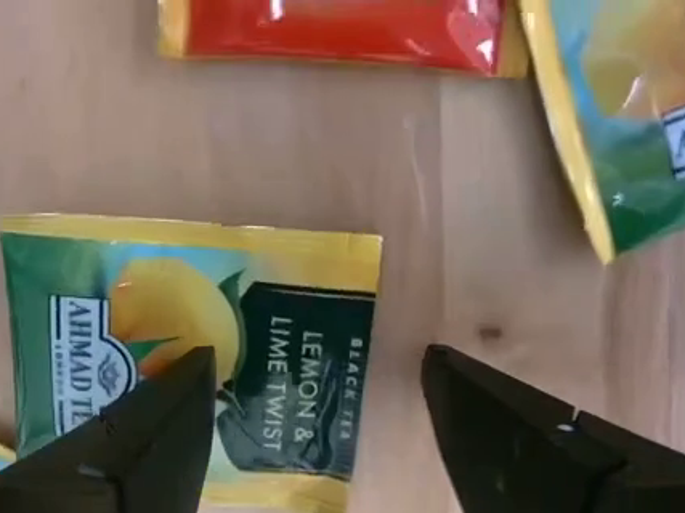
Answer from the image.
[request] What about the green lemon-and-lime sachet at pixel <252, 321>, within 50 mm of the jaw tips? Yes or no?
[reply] yes
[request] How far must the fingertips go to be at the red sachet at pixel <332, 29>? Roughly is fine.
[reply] 7 cm away.
